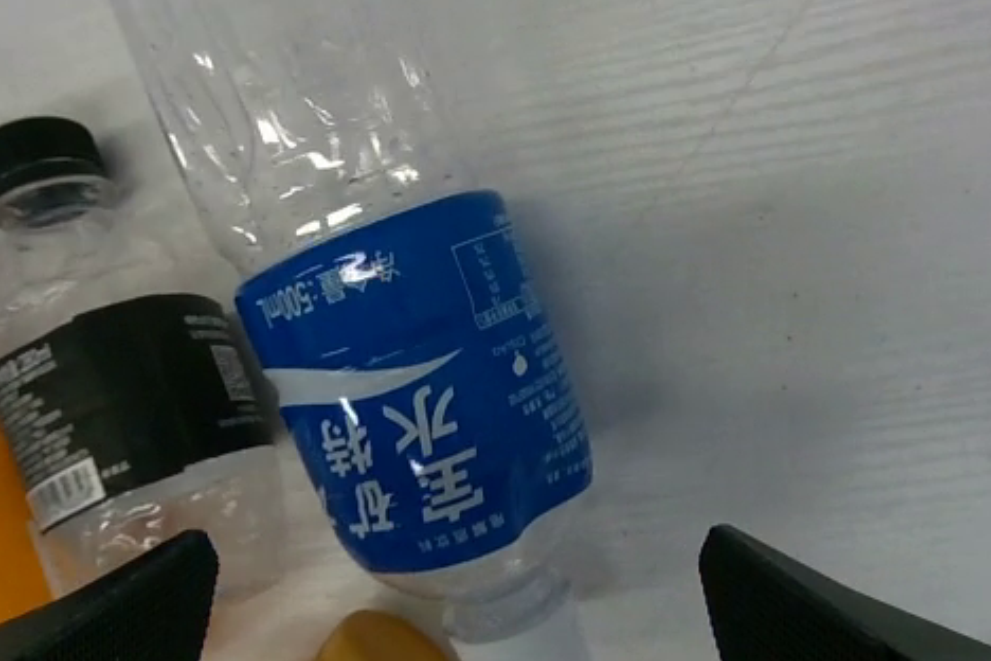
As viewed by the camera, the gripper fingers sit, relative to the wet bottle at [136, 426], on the right.
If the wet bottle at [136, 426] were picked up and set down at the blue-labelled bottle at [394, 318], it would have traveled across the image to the right.
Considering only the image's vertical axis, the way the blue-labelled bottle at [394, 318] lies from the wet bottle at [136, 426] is up.
